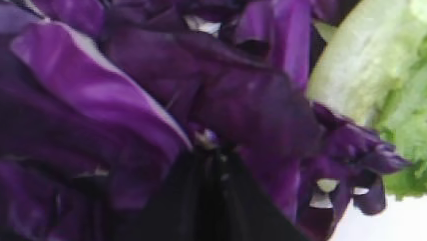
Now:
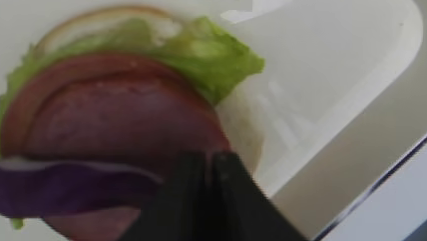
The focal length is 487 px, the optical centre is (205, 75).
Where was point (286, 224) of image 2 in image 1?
on the gripper
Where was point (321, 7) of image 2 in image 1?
out of view
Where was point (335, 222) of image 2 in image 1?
out of view
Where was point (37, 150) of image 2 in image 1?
out of view
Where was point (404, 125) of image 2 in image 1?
out of view
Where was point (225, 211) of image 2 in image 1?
on the gripper
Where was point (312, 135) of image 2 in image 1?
out of view
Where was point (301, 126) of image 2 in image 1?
out of view
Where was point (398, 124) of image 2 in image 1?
out of view
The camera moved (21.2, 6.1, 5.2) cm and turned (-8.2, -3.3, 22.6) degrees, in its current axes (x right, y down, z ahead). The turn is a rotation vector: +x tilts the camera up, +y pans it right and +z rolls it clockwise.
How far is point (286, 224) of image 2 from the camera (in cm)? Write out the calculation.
Same point in image 1: it moves with the camera, so can't triangulate
Depth: about 8.4 cm
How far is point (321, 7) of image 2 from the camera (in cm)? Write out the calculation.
Same point in image 1: out of view, so can't triangulate
Depth: about 17.5 cm
